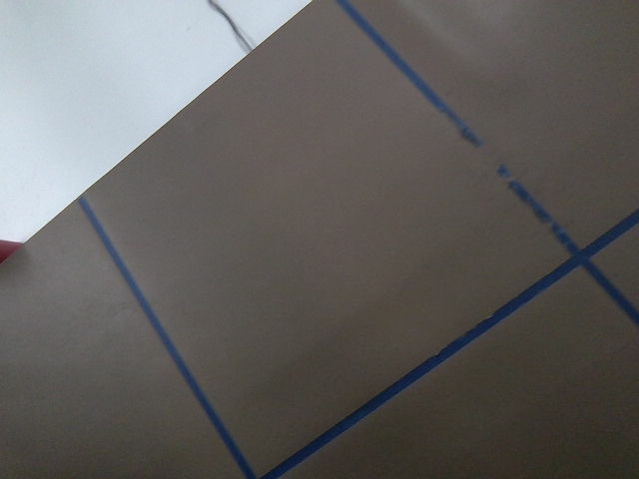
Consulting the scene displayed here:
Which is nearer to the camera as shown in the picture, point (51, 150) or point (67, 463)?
point (67, 463)

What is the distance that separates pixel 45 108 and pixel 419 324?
666 millimetres

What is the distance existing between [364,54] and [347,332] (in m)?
0.304

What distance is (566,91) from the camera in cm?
45.9

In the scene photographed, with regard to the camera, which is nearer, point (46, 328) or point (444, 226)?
point (444, 226)

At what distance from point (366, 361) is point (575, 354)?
192 mm

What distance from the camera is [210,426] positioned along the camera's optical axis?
496 millimetres

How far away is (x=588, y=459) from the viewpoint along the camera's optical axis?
16.14 inches

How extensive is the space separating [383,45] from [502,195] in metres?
0.209

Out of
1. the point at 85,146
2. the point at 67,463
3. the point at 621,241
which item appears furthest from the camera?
the point at 85,146

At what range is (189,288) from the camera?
0.524m

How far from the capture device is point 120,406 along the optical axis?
1.719 ft

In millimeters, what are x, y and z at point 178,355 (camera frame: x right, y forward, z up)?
(-157, 516, -126)

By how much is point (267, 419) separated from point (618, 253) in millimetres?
378

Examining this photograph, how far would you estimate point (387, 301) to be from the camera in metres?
0.471

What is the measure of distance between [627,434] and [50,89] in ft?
2.876

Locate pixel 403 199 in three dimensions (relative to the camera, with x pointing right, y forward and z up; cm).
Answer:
(8.7, 48.2, 4.5)

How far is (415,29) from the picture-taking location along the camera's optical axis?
1.656 ft

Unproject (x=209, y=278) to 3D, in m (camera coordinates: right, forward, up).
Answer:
(-0.124, 0.520, -0.041)

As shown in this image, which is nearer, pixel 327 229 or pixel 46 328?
pixel 327 229

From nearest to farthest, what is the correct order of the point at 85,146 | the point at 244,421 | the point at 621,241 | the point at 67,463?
the point at 621,241 → the point at 244,421 → the point at 67,463 → the point at 85,146

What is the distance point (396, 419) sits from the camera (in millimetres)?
453

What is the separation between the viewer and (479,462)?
431 mm
